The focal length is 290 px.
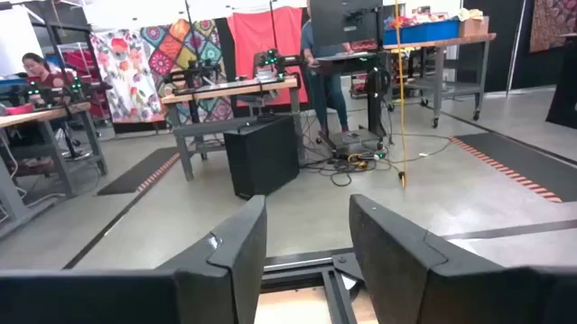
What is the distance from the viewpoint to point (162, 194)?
253.6 centimetres

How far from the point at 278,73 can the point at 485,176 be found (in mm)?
1638

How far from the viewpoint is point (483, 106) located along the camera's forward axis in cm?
376.1

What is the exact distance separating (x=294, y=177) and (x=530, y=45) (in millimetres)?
4069

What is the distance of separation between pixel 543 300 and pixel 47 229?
290.1cm

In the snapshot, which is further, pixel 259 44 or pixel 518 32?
pixel 518 32

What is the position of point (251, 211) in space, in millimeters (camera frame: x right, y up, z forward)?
(-11, -15, 89)

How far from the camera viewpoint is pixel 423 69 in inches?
145.45

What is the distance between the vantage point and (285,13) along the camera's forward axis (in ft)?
11.43

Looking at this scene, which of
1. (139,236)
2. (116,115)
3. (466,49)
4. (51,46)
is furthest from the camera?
(116,115)

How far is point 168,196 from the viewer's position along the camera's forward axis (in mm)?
2503

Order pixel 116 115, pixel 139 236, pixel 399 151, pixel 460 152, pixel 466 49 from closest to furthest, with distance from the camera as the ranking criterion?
pixel 139 236 → pixel 460 152 → pixel 399 151 → pixel 466 49 → pixel 116 115

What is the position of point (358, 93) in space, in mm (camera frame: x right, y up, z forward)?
(927, 905, 3874)

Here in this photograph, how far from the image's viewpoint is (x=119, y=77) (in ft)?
12.29

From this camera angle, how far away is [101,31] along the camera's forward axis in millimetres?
3631

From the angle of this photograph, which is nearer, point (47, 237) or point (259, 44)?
point (47, 237)

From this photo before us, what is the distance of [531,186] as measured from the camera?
74.36 inches

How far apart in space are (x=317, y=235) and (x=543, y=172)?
1664mm

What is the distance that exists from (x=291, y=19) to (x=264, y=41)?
0.41m

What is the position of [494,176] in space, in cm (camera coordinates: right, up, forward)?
(144.8, -10.2, 205.7)

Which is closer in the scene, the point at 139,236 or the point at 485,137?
the point at 139,236

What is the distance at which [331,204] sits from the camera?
6.642 feet

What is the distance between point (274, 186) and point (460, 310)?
2174 millimetres
